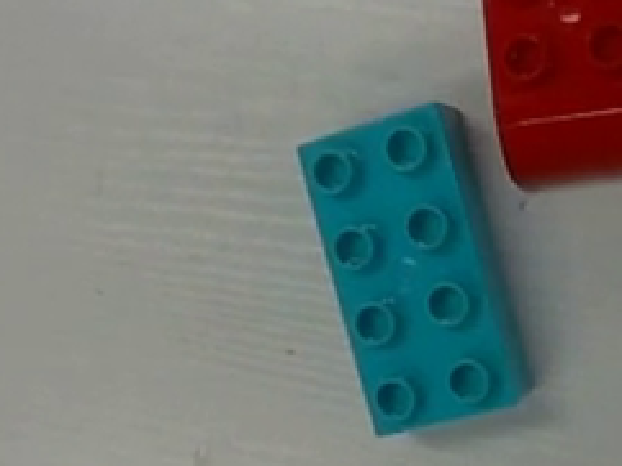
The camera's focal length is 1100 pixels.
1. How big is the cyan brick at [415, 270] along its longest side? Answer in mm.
63
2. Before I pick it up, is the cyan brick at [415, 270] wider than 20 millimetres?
yes
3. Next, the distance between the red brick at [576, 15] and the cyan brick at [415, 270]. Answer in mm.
58
